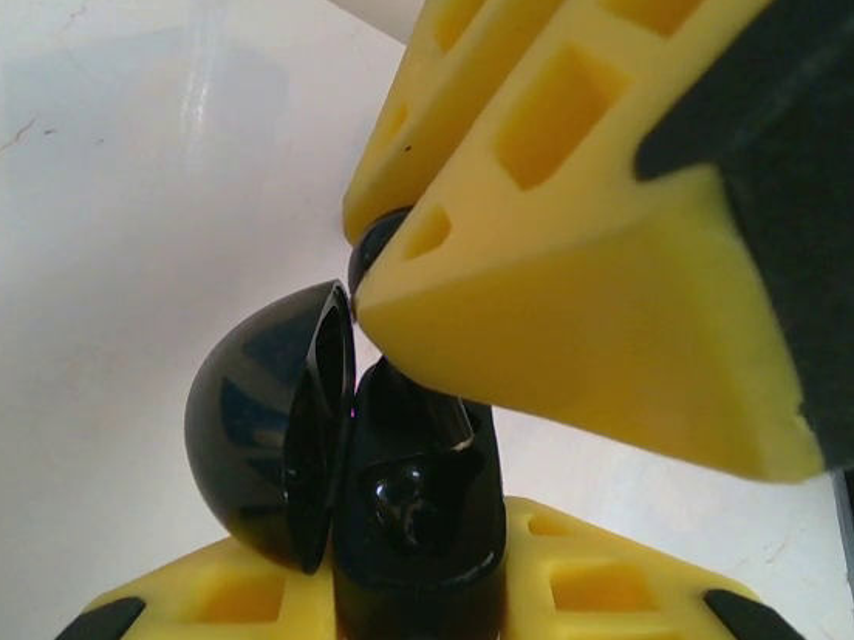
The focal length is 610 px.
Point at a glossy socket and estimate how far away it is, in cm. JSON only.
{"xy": [274, 390], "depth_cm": 6.5}
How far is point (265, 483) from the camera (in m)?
0.060
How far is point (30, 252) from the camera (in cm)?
26.4
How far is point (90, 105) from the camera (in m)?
0.357
